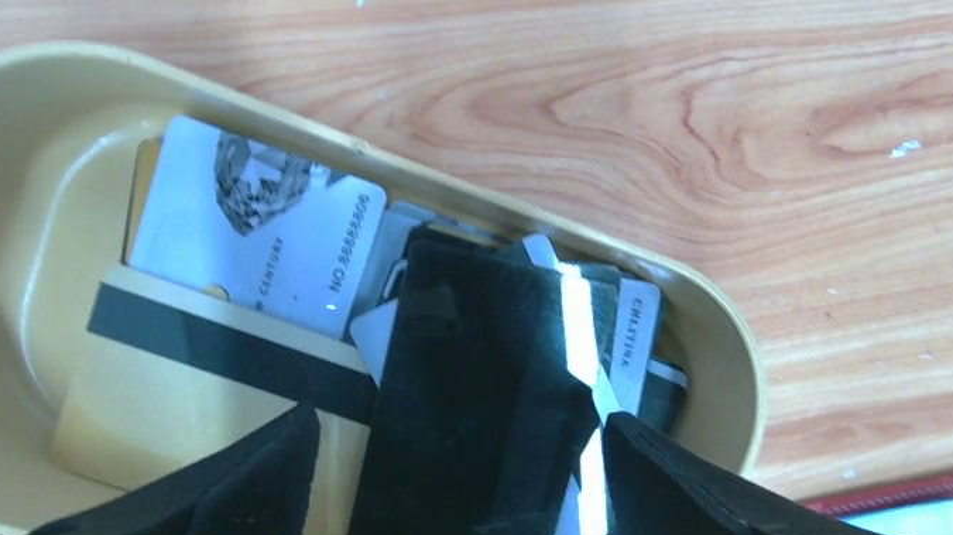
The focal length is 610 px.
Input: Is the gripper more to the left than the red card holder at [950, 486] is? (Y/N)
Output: Y
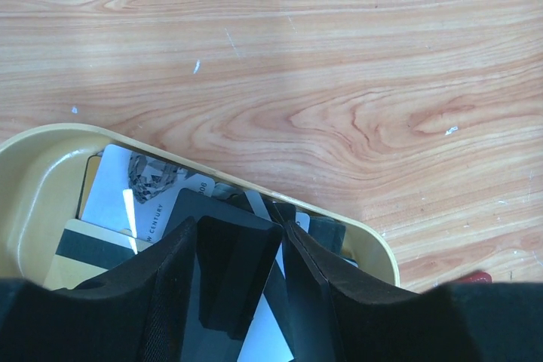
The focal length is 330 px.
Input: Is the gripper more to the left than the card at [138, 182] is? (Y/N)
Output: N
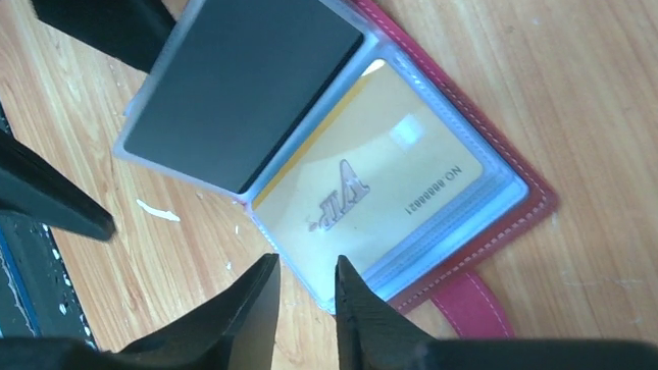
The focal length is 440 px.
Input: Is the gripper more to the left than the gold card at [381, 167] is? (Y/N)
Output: Y
